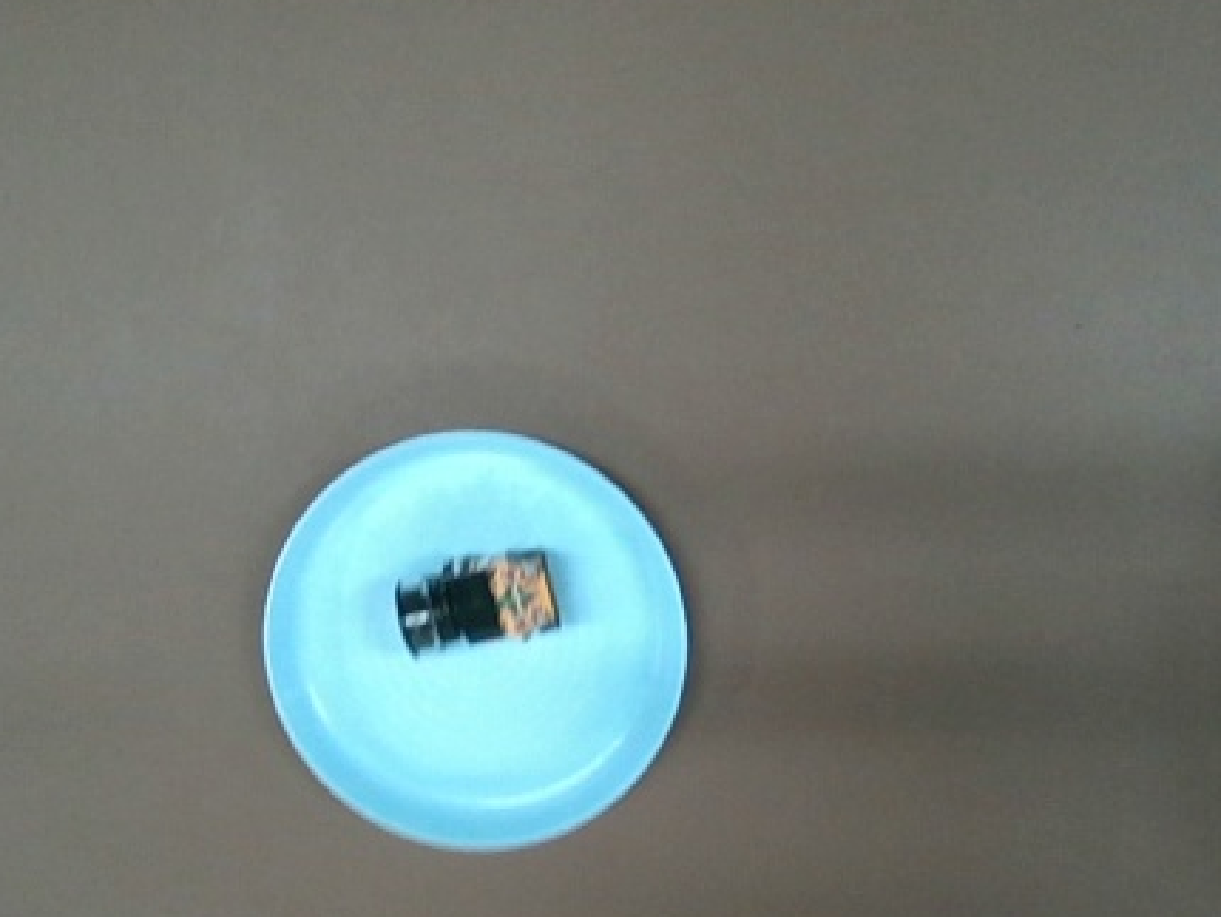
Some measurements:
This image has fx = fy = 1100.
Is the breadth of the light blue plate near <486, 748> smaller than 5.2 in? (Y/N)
N
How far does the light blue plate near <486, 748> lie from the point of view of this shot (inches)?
19.9 in
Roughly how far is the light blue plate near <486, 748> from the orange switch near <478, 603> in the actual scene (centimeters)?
7.8 cm
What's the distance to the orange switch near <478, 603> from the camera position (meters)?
0.465 m
